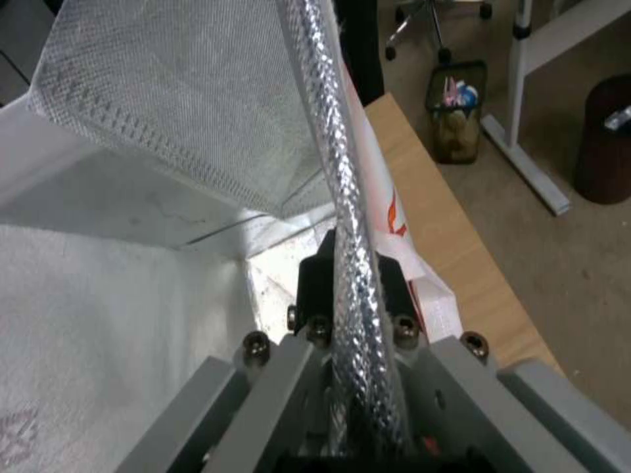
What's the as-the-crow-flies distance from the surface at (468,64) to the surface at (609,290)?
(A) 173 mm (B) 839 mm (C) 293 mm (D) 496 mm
B
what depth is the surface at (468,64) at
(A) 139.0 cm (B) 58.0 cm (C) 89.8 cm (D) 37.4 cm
A
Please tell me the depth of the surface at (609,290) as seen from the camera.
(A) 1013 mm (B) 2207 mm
A
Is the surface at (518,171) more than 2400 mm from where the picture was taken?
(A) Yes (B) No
B
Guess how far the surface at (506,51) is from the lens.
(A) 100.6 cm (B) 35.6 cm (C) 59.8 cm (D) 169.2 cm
D
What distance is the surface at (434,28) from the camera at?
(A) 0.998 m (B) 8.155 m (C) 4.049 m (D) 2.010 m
D
